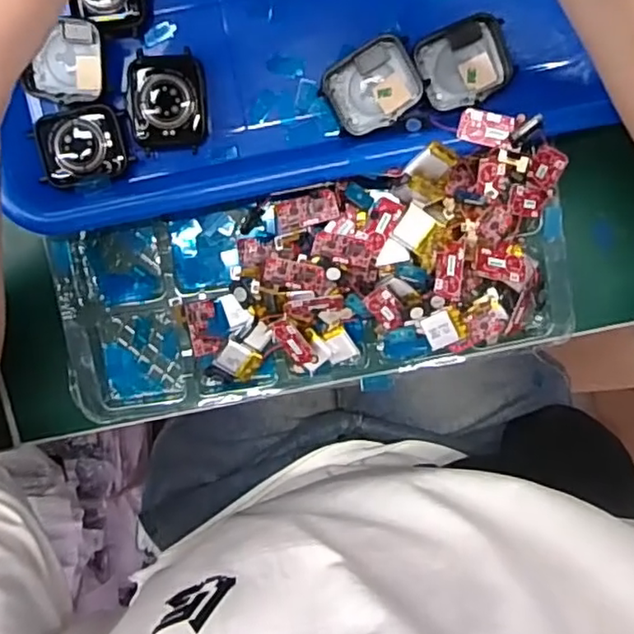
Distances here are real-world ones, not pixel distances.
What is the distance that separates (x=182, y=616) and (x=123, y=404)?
12.8cm

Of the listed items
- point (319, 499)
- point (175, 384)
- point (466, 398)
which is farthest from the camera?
point (466, 398)

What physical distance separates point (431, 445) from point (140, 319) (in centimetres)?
25.2

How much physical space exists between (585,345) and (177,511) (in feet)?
1.904

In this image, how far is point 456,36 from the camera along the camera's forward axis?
0.304m

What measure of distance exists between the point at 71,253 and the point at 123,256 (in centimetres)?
2.6

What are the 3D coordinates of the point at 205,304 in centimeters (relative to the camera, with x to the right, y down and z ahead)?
(-5.8, -0.7, 33.1)

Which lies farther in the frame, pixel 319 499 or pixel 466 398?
pixel 466 398

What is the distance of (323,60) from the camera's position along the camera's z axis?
1.008ft

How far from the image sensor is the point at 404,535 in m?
0.316

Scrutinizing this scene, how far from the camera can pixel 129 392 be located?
1.139ft

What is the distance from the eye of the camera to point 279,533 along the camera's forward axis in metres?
0.301

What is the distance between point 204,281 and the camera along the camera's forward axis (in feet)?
1.110

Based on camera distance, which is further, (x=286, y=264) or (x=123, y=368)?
(x=123, y=368)

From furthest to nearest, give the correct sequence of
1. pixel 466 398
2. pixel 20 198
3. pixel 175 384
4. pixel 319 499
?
pixel 466 398 → pixel 319 499 → pixel 175 384 → pixel 20 198

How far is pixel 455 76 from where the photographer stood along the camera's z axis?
30.8 cm

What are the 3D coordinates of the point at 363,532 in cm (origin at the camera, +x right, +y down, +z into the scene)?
(2.4, 11.0, 32.2)

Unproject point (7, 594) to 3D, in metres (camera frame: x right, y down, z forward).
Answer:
(-0.119, 0.107, 0.244)

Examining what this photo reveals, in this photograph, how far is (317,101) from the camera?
0.311 metres

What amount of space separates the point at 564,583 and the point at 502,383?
0.828 ft

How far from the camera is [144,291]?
33.5 centimetres

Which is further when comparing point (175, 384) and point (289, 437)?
point (289, 437)

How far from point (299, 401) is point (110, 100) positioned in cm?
29.4
